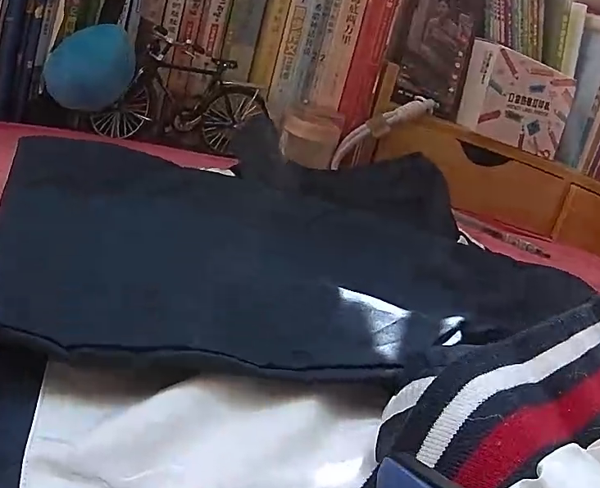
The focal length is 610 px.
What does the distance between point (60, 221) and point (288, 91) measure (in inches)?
14.15

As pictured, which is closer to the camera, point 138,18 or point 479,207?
point 138,18

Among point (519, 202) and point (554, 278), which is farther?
point (519, 202)

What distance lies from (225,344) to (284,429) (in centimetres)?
3.9

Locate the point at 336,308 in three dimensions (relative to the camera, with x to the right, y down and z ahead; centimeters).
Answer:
(1.6, 2.8, 26.9)

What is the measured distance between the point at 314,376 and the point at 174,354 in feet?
0.181

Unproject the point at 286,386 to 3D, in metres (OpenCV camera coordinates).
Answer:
(-0.005, 0.054, 0.229)

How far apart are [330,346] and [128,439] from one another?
0.309 feet

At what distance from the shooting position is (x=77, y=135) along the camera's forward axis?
486mm

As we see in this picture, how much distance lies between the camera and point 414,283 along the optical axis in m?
0.342

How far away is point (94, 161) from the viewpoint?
1.161 feet

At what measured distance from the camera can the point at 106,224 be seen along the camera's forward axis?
273 mm

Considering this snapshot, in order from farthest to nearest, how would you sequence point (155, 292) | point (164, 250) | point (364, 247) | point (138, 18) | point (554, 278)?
point (138, 18) > point (554, 278) > point (364, 247) > point (164, 250) > point (155, 292)

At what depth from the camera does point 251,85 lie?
556 mm

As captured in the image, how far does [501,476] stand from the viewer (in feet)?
0.490

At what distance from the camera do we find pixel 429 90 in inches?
24.04

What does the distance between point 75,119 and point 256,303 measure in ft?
1.060

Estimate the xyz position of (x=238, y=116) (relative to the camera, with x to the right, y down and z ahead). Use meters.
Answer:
(-0.055, -0.119, 0.560)

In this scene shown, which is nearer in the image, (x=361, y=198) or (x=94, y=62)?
(x=94, y=62)

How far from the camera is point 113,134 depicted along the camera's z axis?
514 mm

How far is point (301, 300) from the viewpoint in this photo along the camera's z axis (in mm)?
266

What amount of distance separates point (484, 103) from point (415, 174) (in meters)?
0.148

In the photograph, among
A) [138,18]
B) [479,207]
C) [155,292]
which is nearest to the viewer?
[155,292]
